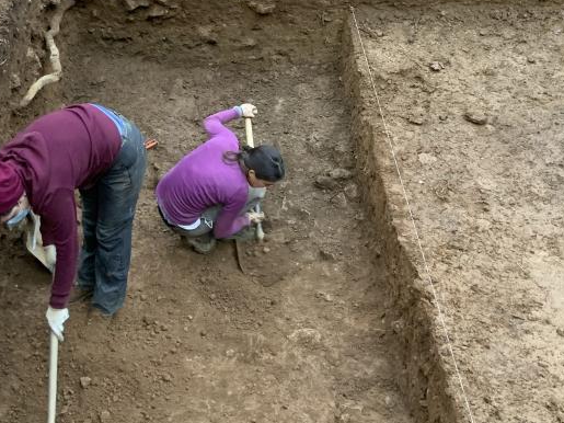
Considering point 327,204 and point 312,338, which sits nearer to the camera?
point 312,338

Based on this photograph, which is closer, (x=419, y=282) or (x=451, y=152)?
(x=419, y=282)

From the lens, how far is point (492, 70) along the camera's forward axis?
16.0ft

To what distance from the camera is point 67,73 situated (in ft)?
17.1

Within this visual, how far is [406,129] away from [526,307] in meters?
1.49

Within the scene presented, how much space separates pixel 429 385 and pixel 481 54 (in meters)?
2.76

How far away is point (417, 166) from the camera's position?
4.21 m

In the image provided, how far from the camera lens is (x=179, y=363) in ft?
12.4

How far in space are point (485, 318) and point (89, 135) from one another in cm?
215

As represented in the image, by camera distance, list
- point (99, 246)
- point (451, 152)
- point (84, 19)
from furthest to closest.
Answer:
point (84, 19)
point (451, 152)
point (99, 246)

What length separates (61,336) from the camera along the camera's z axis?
323 centimetres

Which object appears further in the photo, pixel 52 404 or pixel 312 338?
pixel 312 338

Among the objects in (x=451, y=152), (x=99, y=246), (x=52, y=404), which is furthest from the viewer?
(x=451, y=152)

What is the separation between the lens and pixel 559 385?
315 cm

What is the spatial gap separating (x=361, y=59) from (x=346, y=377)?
94.4 inches

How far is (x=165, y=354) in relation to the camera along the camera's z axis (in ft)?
12.5

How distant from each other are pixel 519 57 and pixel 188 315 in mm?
3107

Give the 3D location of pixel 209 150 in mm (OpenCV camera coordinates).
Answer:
(-405, -342, 3778)

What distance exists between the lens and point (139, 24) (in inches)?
213

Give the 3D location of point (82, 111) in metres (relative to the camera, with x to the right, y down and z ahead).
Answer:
(-0.90, -0.45, 3.04)

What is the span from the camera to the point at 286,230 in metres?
4.43

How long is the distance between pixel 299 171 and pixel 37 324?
2032 millimetres

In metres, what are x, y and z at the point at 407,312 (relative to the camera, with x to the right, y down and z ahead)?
(0.70, 0.57, 3.70)
